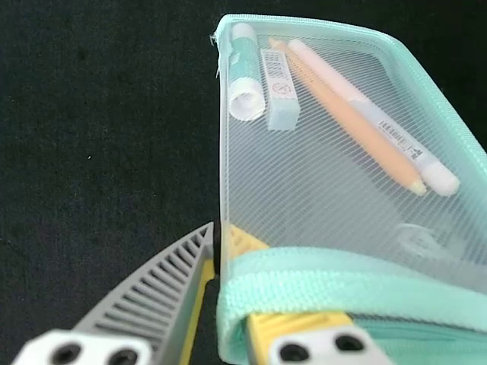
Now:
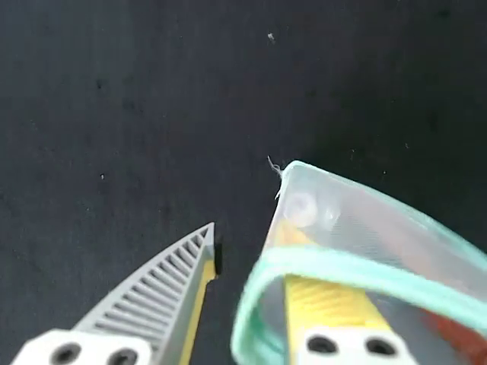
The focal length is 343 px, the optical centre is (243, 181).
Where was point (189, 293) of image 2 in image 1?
on the gripper
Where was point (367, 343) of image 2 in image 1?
on the gripper
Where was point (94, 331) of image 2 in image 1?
on the gripper
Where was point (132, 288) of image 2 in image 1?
on the gripper
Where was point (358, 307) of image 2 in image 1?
on the gripper
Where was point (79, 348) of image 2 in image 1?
on the gripper
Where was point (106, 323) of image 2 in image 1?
on the gripper
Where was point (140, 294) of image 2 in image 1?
on the gripper
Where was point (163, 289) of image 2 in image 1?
on the gripper
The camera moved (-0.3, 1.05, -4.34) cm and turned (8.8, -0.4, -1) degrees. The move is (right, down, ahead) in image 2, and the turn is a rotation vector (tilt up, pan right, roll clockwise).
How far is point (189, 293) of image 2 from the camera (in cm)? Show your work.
Same point in image 1: it moves with the camera, so can't triangulate
Depth by eye: about 9.5 cm
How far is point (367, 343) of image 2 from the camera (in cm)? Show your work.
Same point in image 1: it moves with the camera, so can't triangulate
Depth by eye: about 6.9 cm
